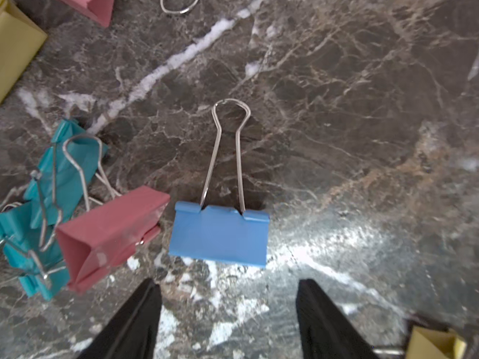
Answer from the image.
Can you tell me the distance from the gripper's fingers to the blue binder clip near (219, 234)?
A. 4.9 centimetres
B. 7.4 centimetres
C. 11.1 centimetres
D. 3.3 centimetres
D. 3.3 centimetres

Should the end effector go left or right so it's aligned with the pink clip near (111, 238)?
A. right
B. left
B. left

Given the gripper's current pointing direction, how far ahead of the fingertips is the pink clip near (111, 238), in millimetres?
12 millimetres.

